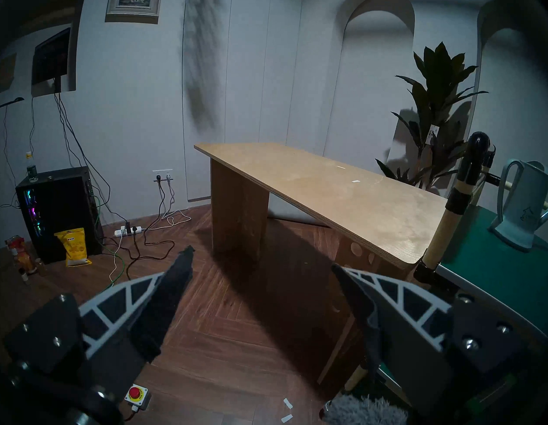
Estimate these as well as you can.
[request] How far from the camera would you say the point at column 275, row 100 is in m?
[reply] 2.21
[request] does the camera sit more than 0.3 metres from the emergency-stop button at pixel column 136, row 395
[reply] Yes.
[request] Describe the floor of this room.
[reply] The floor is dark brown wood laid in an angled pattern.
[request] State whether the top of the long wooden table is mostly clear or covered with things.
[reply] The top of the long wooden table is mostly clear.
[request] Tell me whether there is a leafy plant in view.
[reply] Yes, there is a leafy plant on the right.
